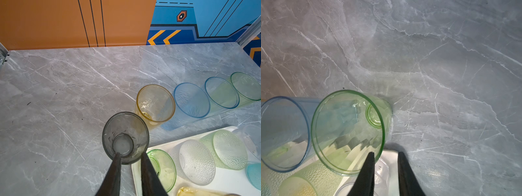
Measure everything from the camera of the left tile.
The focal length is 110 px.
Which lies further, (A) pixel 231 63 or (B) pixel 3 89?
(A) pixel 231 63

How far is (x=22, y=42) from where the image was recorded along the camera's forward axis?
0.437 metres

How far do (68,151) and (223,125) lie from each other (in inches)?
19.55

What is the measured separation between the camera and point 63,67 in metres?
0.418

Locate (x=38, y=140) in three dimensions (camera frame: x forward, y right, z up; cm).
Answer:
(30.3, -25.0, -10.7)

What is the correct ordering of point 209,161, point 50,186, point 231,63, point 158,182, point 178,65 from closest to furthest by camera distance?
point 158,182 → point 209,161 → point 50,186 → point 178,65 → point 231,63

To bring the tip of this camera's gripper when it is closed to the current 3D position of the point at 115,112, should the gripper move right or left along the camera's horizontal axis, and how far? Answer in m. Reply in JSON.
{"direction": "left", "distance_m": 0.050}

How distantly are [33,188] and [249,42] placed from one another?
1093 millimetres

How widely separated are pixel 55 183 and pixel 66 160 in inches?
1.78

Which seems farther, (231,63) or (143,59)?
(231,63)

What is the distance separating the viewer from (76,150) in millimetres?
301

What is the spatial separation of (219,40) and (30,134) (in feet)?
3.111

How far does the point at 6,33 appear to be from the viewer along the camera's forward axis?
0.401 meters

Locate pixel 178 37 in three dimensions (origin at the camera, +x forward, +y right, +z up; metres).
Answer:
(0.559, 0.246, 0.293)

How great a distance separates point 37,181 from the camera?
265mm

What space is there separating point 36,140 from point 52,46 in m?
0.368

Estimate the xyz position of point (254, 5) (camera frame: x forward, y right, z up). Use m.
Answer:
(0.499, 0.577, 0.399)

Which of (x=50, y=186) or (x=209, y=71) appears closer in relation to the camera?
(x=50, y=186)

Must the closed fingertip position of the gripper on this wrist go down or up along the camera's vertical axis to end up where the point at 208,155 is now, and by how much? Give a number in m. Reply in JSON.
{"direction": "down", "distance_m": 0.063}

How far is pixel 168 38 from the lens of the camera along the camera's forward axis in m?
0.556

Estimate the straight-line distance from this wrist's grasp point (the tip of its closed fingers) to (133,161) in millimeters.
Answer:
96

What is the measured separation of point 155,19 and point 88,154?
20.98 inches

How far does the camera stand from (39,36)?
43.1 centimetres

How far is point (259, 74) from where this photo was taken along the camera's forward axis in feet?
1.695

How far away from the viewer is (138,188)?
27.3cm

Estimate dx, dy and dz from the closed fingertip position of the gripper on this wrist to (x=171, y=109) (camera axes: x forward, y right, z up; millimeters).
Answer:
(144, 88, 25)

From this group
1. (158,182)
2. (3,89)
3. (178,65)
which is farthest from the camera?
(178,65)
